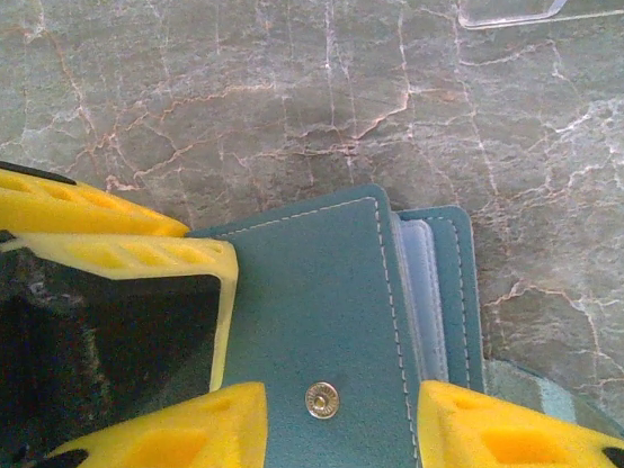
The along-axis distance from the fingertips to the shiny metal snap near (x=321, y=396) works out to 1.5 centimetres.
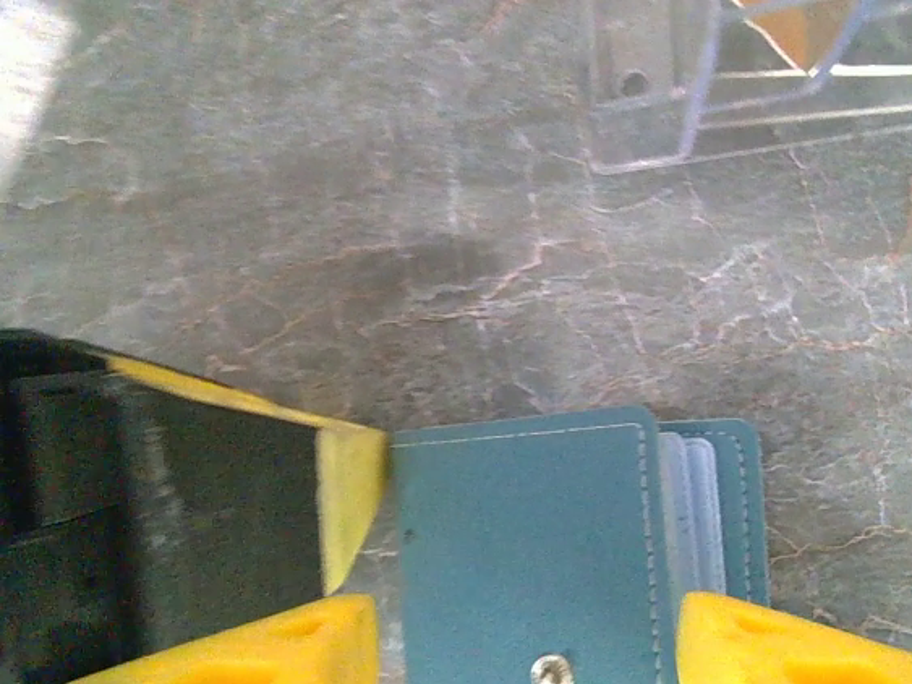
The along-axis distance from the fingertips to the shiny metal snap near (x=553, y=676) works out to 1.9 centimetres.
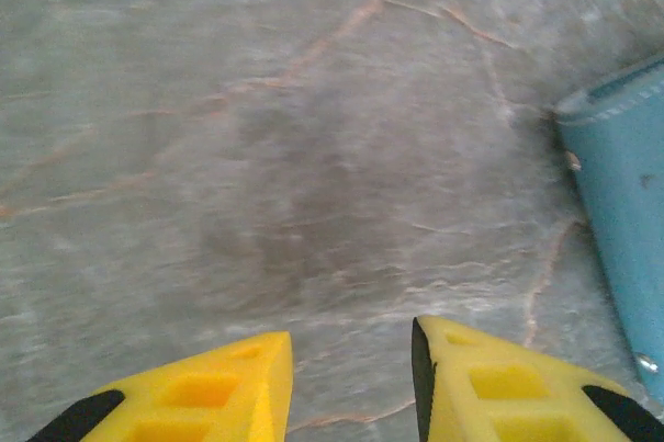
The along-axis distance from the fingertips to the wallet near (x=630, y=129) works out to 3.7 centimetres.
